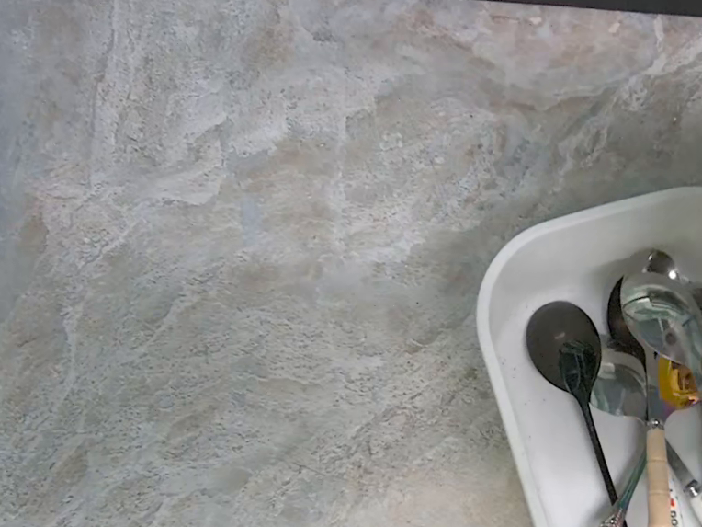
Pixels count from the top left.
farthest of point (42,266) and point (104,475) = Point (42,266).
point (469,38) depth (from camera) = 424 mm.
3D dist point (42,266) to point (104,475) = 116 mm.
